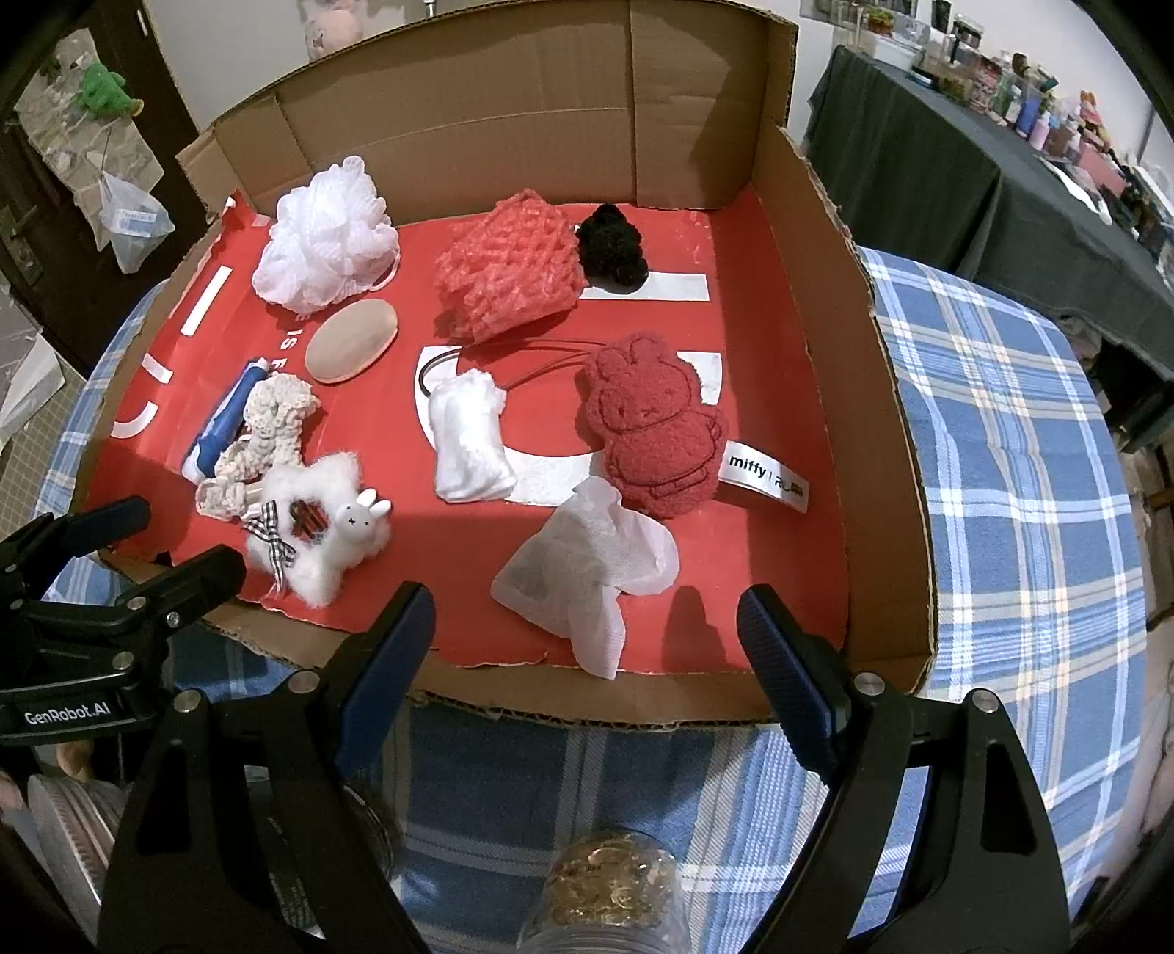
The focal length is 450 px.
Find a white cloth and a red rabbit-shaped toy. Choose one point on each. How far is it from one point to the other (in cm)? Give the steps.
White cloth: pixel (596, 551), depth ≈ 13.7 cm
Red rabbit-shaped toy: pixel (662, 439), depth ≈ 14.2 cm
Gap across the image ≈ 4.0 cm
Depth gap = 14.2 - 13.7 = 0.5 cm
Straight-line distance = sqrt(gap across the image^2 + depth gap^2) = sqrt(4.0^2 + 0.5^2) = 4.0 cm
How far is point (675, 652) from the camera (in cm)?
13.8
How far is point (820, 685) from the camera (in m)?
0.068
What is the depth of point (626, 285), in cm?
20.8
